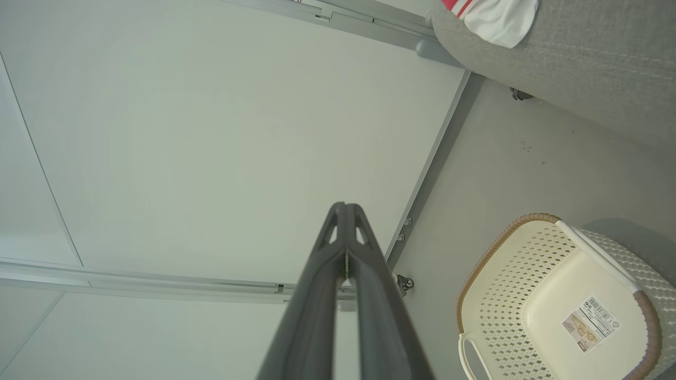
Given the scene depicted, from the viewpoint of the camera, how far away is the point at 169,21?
59.2 cm

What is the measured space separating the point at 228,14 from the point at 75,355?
3.302ft

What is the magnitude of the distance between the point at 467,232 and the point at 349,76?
1.758ft

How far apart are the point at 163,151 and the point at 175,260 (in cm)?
45.0

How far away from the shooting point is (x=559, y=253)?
433mm

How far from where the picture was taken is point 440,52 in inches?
25.86

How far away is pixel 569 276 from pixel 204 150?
0.90m

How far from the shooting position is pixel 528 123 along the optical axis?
568 mm

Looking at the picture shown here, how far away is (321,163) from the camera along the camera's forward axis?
814 millimetres

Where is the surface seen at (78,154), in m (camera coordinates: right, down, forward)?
(-0.750, -0.099, 0.727)

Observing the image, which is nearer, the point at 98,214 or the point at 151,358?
the point at 151,358

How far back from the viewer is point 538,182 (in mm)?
529

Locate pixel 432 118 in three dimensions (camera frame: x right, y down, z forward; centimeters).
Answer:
(28.6, -20.8, 76.2)

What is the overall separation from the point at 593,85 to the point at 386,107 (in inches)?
22.73

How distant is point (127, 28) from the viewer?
0.59m

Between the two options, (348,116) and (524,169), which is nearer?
(524,169)

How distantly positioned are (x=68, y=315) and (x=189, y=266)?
362mm

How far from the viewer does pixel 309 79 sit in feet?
2.24

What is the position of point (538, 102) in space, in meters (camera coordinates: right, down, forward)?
(0.441, -0.189, 0.550)

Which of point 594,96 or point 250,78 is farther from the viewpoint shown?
point 250,78

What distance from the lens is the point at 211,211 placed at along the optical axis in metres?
0.87

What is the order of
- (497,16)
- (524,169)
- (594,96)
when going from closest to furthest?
(594,96), (497,16), (524,169)

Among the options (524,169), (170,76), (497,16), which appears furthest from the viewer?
(170,76)
